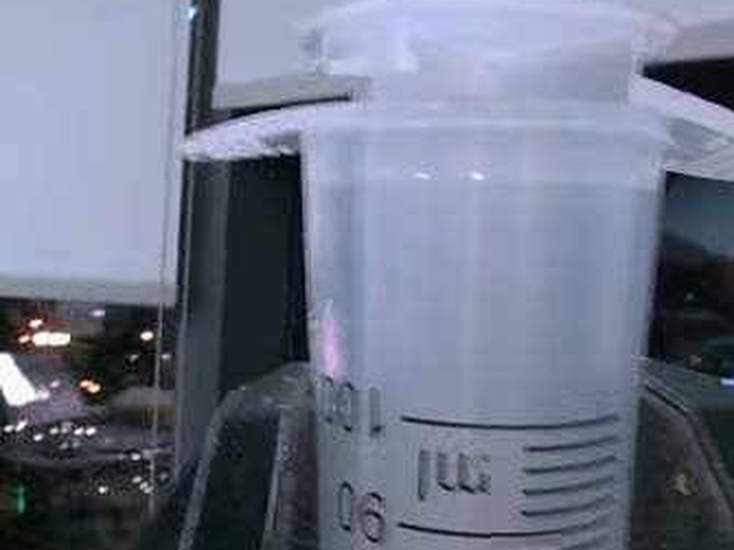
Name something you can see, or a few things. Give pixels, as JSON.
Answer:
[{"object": "big clear plastic syringe", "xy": [480, 489]}]

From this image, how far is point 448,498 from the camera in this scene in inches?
2.95

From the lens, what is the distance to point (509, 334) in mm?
74

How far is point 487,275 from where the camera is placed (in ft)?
0.243

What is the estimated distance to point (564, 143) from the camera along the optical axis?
7.5 cm

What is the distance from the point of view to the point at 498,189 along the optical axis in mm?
74

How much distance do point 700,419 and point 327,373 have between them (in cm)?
3.3

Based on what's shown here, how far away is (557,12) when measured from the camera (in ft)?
0.252

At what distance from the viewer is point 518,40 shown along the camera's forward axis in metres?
0.078

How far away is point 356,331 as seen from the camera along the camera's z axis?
0.259ft

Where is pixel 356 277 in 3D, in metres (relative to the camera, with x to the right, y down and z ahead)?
(-0.001, 0.000, 0.079)

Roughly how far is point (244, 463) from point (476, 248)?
27 millimetres

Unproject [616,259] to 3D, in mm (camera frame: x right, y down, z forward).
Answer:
(22, -1, 78)

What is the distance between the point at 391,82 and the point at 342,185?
1.1cm

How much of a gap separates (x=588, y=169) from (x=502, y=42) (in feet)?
0.044
